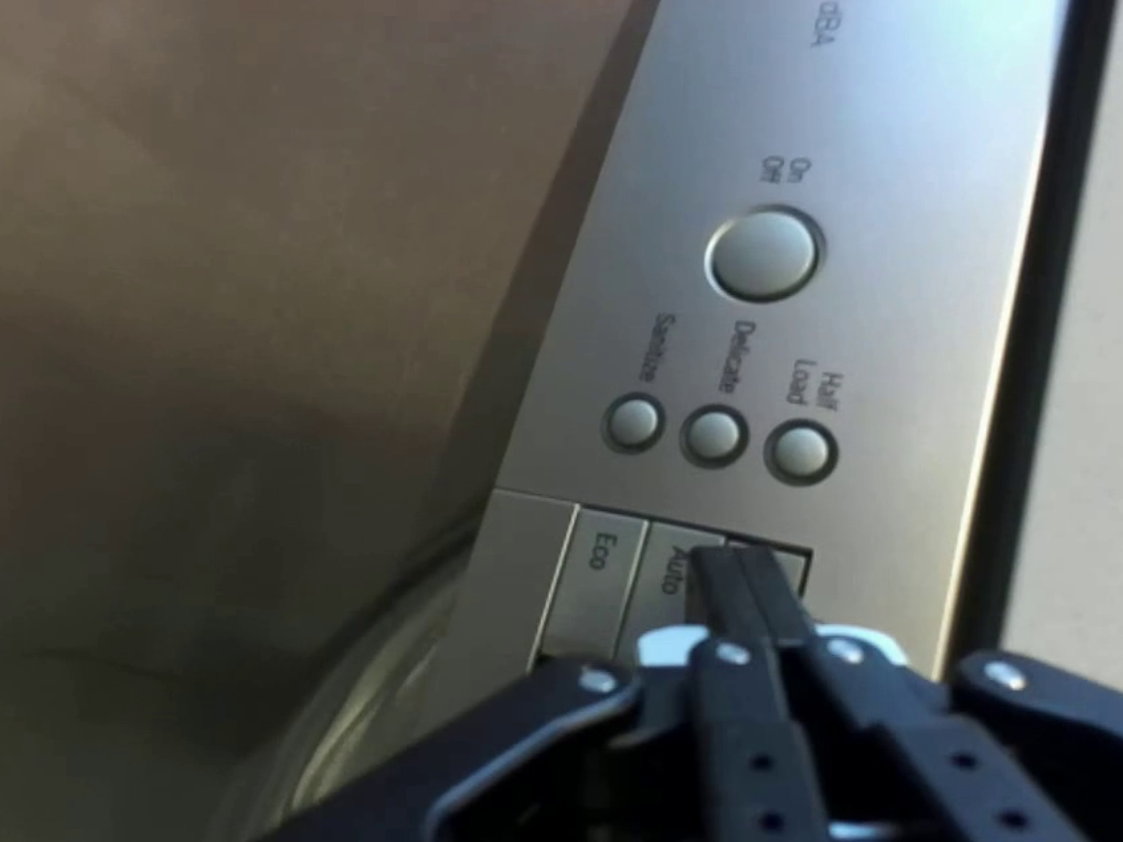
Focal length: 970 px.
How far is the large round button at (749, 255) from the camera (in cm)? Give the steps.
True size ≈ 2.1 cm
Edges: (710, 255), (816, 255)
Size in pixels = 816 - 710 = 106 px
Distance = focal length * true size / size in pixels = 970 * 2.1 / 106 = 19.2 cm
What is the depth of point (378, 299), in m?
0.901
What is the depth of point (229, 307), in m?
0.858
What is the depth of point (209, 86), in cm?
90.3
